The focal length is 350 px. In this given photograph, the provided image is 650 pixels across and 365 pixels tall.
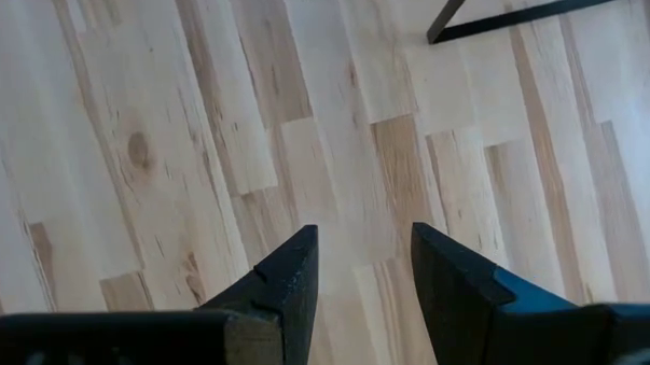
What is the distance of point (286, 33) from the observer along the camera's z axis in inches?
11.57

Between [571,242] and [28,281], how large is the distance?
48.0cm

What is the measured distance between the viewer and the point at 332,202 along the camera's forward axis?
0.30m

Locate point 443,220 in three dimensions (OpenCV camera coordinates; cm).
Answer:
(10.4, 3.3, 30.4)

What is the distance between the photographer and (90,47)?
297 mm

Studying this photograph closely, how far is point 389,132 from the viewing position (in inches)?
11.78

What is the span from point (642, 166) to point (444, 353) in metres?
0.34

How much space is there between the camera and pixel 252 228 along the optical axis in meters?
0.31

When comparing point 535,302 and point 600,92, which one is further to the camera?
point 600,92

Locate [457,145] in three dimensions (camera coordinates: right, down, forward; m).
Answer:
(0.115, -0.032, 0.299)

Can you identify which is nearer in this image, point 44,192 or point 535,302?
point 535,302

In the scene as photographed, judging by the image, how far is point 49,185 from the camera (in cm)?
30.5

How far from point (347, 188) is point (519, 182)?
0.491 ft

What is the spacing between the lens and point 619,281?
0.999 feet

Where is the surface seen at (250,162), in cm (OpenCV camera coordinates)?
(-6.4, -1.8, 30.3)

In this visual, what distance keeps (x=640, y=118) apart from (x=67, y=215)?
1.655ft

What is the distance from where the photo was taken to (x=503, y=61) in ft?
0.96

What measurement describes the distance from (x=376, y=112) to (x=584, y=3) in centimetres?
19.9

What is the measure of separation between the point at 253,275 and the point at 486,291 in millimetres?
45

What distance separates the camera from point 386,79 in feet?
0.97
